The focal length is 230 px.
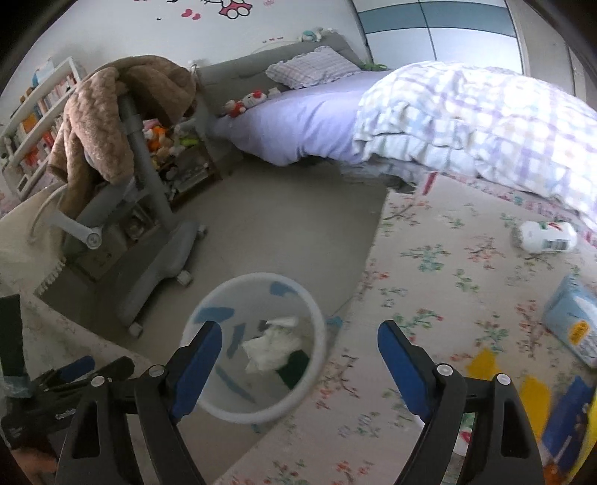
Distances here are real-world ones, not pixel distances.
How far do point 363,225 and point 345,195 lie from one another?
21.1 cm

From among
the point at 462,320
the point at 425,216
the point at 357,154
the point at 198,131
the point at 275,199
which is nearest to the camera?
the point at 462,320

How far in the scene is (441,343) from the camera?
164 mm

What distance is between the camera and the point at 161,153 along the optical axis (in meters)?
1.143

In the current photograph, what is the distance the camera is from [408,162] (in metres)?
0.407

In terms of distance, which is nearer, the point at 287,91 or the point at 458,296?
the point at 458,296

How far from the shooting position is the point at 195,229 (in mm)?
952

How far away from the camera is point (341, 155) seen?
617mm

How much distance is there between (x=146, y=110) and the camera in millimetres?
594

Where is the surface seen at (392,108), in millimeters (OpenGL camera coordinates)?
(163, 272, -317)

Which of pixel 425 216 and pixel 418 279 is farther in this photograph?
pixel 425 216

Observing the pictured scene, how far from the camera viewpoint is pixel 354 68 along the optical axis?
1.280 m

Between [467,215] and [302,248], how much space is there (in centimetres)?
56.7

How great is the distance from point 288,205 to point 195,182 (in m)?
0.837

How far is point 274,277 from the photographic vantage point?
0.284 meters

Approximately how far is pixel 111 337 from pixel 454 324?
3.985 feet

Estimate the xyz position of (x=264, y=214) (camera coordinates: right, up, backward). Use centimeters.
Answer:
(-15.3, 20.5, -96.9)
